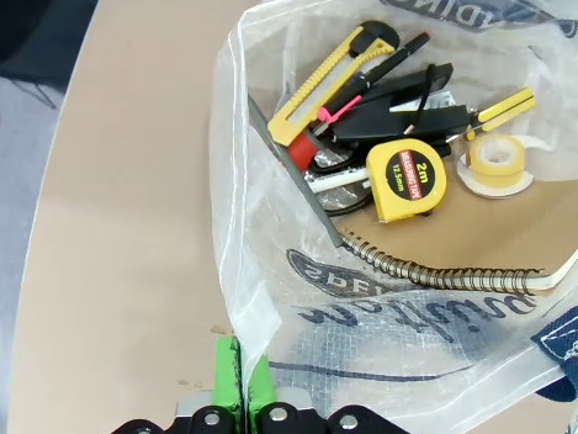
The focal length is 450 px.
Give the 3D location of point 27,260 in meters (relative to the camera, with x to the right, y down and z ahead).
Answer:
(-0.243, 0.038, 0.366)

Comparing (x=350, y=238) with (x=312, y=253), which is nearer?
(x=312, y=253)

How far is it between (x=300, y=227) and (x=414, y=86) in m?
0.148

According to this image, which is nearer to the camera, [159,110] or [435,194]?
[435,194]

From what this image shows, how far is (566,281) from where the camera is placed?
18.9 centimetres

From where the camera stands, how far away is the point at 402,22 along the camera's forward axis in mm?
298

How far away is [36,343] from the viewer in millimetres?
366

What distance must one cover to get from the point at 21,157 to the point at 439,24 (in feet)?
4.381

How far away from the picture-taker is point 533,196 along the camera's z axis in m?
0.293

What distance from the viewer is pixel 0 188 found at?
1.221 m

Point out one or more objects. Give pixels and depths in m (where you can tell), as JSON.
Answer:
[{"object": "bag", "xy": [381, 318]}, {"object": "yellow utility knife", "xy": [325, 78], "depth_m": 0.325}, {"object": "brown spiral notebook", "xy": [504, 238], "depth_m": 0.256}, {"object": "yellow tape measure", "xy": [412, 176], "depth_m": 0.327}, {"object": "tape roll", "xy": [494, 158], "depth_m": 0.331}]

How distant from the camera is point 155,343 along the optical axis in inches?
14.69

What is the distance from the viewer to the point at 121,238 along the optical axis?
370mm

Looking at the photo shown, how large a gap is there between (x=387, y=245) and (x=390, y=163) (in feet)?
0.205

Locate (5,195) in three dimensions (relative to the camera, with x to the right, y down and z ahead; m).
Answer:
(-0.897, -0.084, 1.223)

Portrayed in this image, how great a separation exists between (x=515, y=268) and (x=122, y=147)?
318 mm

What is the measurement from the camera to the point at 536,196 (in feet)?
0.949

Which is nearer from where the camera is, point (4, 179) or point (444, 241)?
point (444, 241)
